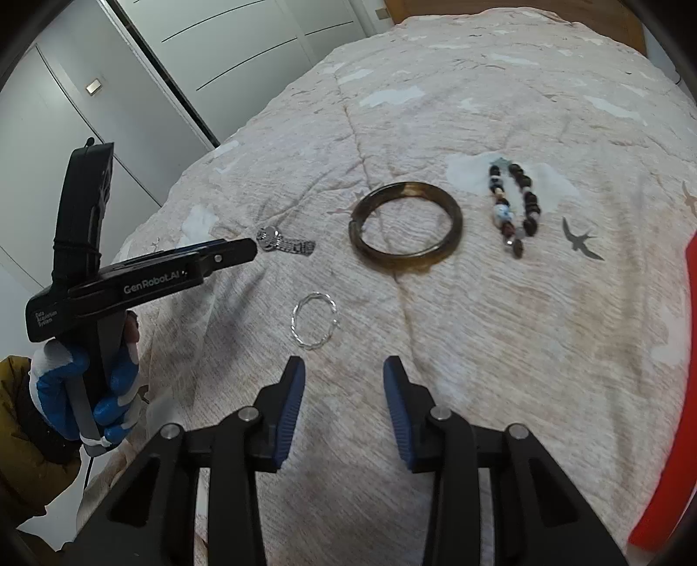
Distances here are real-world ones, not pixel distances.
Can you measure pixel <414, 114> to pixel <366, 230>?
Answer: ~19 centimetres.
Depth to pixel <366, 230>, please.
Answer: ~18 centimetres.
Which is at less depth: pixel <372, 177> or pixel <147, 286>?
Answer: Pixel <147, 286>.
Can you tell how far pixel <208, 432> is from the camera?
Answer: ~7 centimetres.
Is it more than 36 centimetres from the camera to pixel <402, 263>? Return a boolean.
Answer: False
